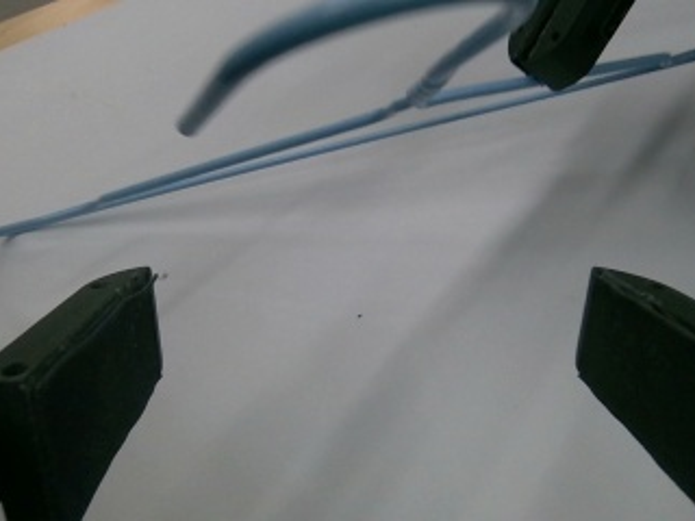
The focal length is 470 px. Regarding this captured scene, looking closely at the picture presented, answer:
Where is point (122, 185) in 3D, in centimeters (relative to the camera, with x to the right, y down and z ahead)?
(-13.0, -4.3, 26.5)

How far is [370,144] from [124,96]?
174 mm

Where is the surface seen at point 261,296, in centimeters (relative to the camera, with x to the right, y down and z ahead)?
(-4.1, 1.7, 22.4)

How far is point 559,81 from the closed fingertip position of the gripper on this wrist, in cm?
11.1

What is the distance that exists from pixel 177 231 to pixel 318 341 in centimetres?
10.0

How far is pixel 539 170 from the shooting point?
0.284m

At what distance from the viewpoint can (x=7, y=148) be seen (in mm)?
281

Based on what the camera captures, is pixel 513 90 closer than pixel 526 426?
No

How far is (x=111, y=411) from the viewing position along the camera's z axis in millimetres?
74

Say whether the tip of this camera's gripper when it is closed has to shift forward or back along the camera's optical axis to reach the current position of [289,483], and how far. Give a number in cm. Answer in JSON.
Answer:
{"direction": "forward", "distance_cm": 6.0}

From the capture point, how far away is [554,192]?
27.3 cm

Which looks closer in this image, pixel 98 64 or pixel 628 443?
pixel 628 443

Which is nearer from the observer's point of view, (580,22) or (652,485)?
(580,22)

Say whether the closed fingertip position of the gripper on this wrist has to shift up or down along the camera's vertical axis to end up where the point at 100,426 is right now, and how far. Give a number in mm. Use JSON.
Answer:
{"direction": "down", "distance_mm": 18}

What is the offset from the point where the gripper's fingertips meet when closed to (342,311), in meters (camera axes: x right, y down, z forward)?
(-0.006, 0.016, 0.107)

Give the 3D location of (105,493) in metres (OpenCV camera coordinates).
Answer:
(-0.090, 0.086, 0.168)

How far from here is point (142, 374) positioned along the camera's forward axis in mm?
84

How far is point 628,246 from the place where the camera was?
25.0 cm

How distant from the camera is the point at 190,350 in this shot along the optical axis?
0.205 meters

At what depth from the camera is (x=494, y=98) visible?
32.6 centimetres

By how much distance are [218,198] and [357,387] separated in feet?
0.435

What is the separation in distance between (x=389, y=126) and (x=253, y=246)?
0.126 metres

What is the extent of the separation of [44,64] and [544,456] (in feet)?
1.333

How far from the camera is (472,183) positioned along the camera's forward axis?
0.275 meters

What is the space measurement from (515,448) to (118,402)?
15.8 centimetres

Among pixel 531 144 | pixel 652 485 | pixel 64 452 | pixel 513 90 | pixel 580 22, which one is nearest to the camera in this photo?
pixel 64 452

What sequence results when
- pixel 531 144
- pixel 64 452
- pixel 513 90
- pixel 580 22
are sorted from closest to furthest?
pixel 64 452 < pixel 580 22 < pixel 531 144 < pixel 513 90
